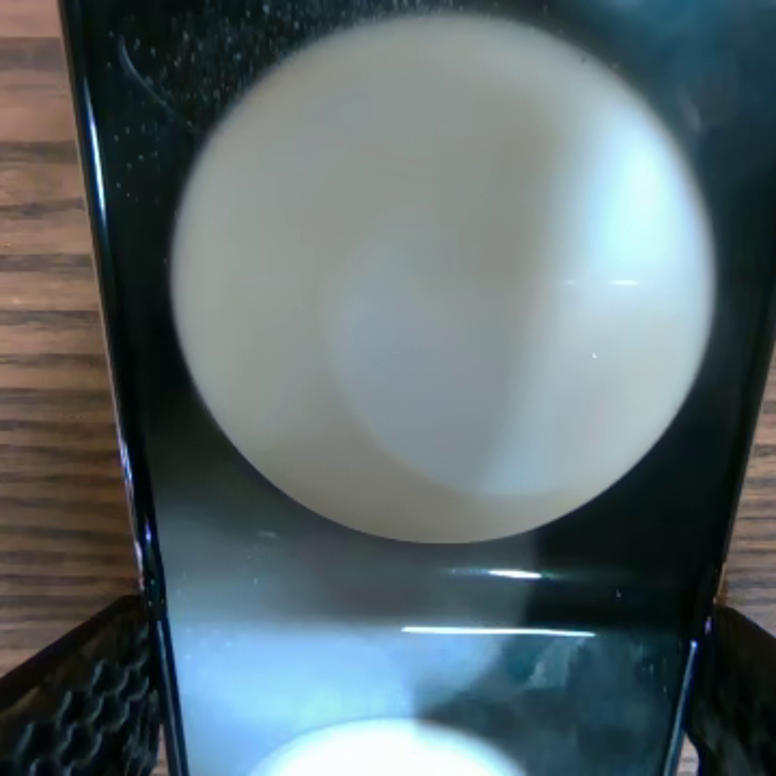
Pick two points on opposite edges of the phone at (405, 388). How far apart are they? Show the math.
True span ≈ 7.4 cm
Opposite edges: (113, 388), (761, 388)
Apparent span = 761 - 113 = 648 px
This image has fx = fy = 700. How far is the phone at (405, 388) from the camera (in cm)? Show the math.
Distance = focal length * true span / apparent span = 700 * 7.4 / 648 = 8.0 cm
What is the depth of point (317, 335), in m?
0.075
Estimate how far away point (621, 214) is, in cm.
7.1
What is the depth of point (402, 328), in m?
0.074
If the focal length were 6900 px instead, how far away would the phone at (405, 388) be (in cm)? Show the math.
Distance = focal length * true span / apparent span = 6900 * 7.4 / 648 = 78.8 cm
